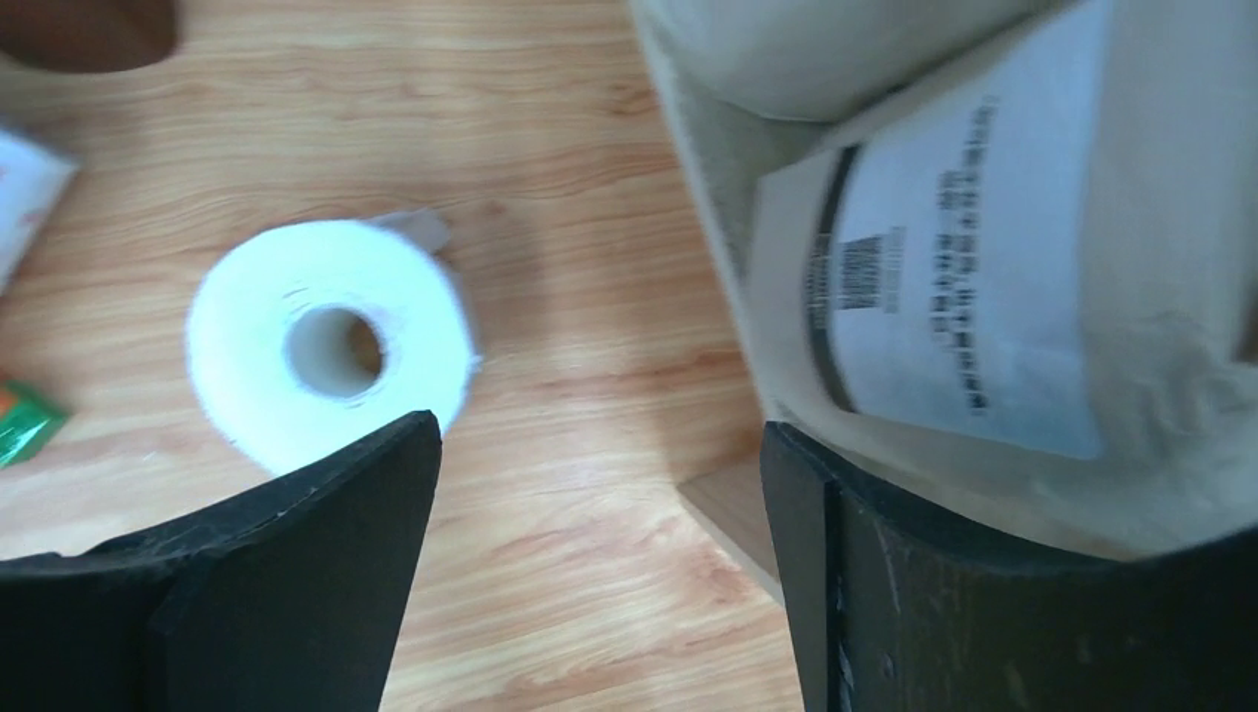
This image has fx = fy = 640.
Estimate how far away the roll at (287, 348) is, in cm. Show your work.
Physical span ≈ 11.0 cm
Edge pixels: (189, 374), (462, 303)
Span in the image = √((462 − 189)² + (374 − 303)²) = 282 px
Depth = focal length × physical span ÷ span in the image = 640 × 11.0 ÷ 282 = 25.0 cm
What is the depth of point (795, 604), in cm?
11.7
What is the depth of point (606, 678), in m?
0.408
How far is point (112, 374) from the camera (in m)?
0.345
